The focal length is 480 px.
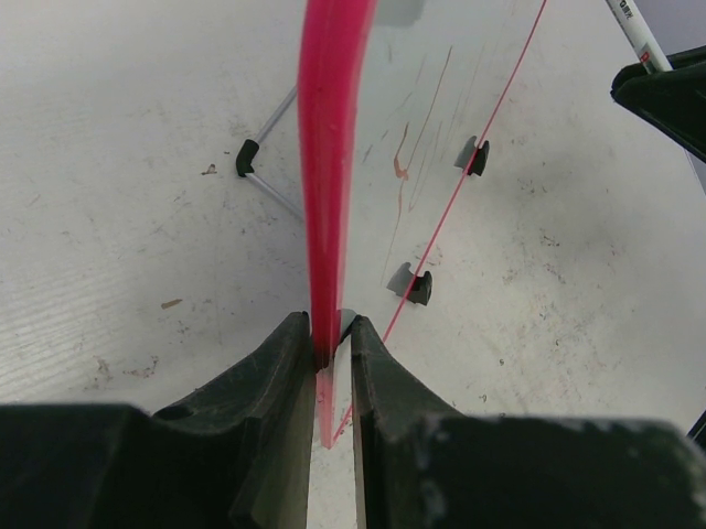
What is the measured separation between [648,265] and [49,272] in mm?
591

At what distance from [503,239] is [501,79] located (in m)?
0.174

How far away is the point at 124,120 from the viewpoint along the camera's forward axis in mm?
292

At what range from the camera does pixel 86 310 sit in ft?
0.854

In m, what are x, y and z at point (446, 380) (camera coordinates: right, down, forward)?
(0.073, 0.092, 0.375)

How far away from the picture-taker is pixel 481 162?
44.4 cm

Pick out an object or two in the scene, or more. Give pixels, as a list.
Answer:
- wire stand leg (247, 158)

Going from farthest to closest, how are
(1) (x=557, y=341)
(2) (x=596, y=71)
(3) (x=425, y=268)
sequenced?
1. (2) (x=596, y=71)
2. (1) (x=557, y=341)
3. (3) (x=425, y=268)

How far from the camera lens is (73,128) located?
27.7cm

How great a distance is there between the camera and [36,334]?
0.808ft

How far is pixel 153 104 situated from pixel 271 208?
0.100 metres

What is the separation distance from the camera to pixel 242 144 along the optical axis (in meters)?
0.330

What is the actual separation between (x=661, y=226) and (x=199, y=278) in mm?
564

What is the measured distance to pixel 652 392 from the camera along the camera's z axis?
509 mm

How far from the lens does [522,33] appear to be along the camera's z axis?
52.8cm

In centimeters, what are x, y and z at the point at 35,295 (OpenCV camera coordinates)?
(-16.9, 1.7, 25.0)

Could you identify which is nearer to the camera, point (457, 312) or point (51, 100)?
point (51, 100)

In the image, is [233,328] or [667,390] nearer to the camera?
[233,328]
